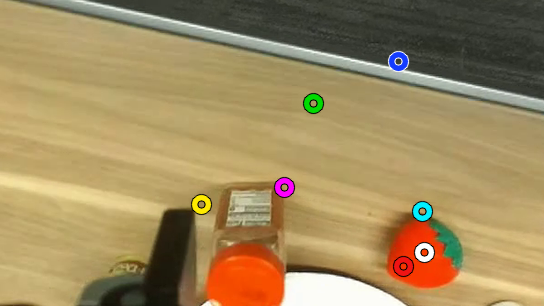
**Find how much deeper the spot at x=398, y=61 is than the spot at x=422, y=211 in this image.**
104.9 cm

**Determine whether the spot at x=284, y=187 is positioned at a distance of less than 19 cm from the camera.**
no

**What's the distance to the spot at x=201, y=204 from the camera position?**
46.9 cm

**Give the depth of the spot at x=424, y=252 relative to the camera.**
43.5 cm

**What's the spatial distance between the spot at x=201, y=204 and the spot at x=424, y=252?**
15.2 cm

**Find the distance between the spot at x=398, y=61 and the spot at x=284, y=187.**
111.2 cm

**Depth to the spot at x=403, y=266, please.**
44.8 cm

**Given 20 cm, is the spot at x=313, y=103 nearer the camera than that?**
no

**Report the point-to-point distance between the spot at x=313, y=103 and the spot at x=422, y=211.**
10.9 cm

